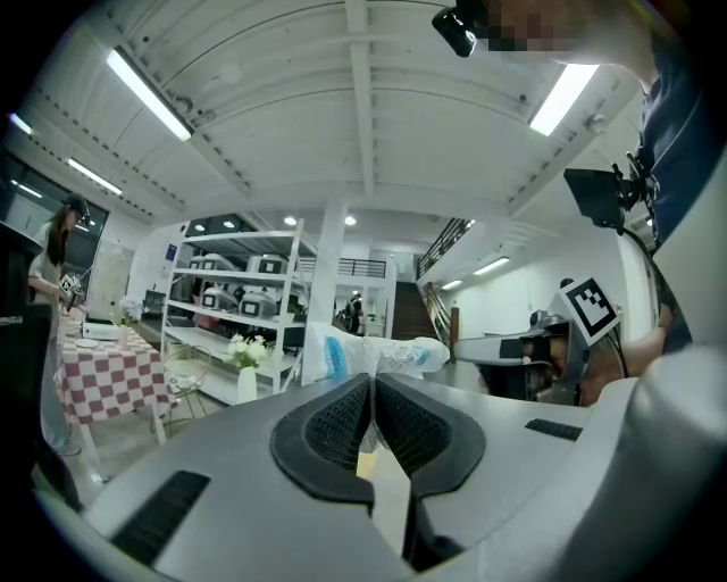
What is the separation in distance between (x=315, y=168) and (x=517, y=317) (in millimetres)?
4505

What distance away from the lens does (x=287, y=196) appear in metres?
2.121

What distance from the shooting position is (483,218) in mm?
2054

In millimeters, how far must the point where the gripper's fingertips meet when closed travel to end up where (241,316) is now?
1731

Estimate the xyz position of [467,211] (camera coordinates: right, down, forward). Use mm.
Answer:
(1315, -1035, 2002)

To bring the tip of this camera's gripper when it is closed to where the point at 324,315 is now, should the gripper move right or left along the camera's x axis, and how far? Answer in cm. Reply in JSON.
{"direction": "left", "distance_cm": 48.8}

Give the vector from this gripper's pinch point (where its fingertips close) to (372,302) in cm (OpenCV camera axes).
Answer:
(12.7, 53.1, 723.3)

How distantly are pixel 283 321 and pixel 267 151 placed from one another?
1953 mm

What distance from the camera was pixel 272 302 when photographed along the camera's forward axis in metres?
1.703

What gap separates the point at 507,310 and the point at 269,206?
508.4 cm

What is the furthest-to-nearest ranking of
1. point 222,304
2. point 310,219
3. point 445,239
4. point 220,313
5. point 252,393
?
point 310,219 → point 445,239 → point 222,304 → point 220,313 → point 252,393

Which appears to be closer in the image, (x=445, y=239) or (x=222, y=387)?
(x=222, y=387)

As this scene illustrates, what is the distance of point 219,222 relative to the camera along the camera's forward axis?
4.996 meters

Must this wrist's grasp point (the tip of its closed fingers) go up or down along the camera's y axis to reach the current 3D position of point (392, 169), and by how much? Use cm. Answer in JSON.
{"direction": "up", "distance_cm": 148.1}

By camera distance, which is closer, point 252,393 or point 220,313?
point 252,393

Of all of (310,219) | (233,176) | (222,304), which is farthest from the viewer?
(310,219)

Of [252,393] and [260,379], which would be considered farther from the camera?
[260,379]

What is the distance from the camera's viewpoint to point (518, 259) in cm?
302.3

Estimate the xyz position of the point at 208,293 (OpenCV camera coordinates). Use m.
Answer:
(-1.798, 0.050, 1.515)

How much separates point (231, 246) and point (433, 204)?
263.4 cm

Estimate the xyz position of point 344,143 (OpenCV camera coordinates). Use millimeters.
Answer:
(-256, -1542, 1490)

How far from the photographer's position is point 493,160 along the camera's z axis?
1373 mm

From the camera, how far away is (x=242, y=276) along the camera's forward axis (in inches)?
55.72

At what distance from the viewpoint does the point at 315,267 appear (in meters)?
1.890

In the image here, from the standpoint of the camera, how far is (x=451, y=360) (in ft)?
11.222

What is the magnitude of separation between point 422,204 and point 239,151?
7.827 ft

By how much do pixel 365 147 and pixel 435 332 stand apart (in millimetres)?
4412
